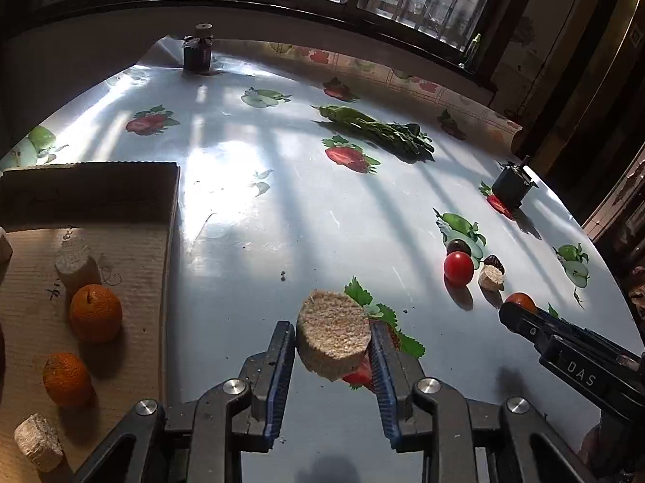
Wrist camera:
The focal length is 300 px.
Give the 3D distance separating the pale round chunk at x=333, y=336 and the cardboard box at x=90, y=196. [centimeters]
23.7 centimeters
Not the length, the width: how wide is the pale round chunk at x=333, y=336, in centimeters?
2.7 centimeters
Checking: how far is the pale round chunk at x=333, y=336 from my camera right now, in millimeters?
103 millimeters
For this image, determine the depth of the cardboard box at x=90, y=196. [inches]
7.5 inches
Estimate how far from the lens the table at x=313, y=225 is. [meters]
0.261 meters
